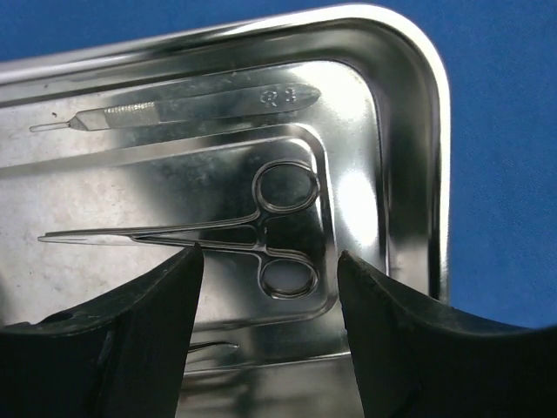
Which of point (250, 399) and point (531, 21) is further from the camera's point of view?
point (250, 399)

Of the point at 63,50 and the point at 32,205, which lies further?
the point at 32,205

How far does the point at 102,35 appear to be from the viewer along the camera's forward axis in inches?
5.20

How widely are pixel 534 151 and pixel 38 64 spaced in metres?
0.206

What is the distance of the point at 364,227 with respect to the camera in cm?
15.6

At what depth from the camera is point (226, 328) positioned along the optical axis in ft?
0.568

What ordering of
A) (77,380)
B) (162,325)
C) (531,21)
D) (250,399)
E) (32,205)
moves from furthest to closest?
(250,399) > (32,205) > (531,21) > (162,325) > (77,380)

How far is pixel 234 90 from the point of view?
0.452 ft

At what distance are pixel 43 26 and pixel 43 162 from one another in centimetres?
5.5

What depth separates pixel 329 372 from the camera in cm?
18.1

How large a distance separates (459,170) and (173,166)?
12.5 cm

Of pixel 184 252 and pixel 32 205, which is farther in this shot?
pixel 32 205

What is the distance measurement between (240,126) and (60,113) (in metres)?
0.075

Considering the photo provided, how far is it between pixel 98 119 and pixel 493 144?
168 mm

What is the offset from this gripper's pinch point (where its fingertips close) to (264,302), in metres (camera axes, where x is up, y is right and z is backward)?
(-0.026, -0.002, -0.019)

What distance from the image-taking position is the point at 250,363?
0.179m

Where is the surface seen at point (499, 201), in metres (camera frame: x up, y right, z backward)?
(0.004, 0.102, -0.152)

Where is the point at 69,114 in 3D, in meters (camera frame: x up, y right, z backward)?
(0.040, -0.085, -0.141)

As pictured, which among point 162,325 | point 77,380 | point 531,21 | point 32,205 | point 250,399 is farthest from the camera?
point 250,399

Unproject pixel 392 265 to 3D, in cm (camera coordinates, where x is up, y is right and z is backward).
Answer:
(-2.5, 5.5, -15.5)

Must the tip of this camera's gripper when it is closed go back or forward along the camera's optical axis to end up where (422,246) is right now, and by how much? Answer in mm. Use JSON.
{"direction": "back", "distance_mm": 26}

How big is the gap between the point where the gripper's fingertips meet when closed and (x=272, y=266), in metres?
0.015

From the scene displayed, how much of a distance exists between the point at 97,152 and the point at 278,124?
0.260ft

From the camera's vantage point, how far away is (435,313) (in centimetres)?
7.7

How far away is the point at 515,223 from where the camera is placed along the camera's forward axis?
155 mm

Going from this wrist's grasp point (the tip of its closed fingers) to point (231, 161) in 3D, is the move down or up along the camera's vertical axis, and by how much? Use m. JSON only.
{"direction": "up", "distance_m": 0.040}

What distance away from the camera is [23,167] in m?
0.149
